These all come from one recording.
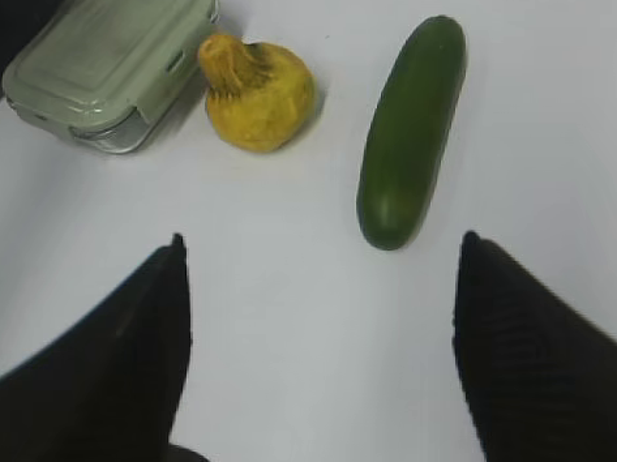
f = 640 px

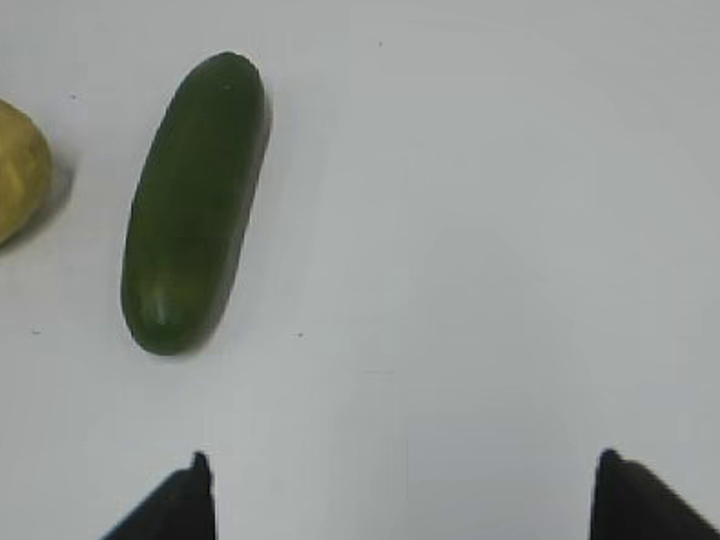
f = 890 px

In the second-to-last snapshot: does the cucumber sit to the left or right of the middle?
right

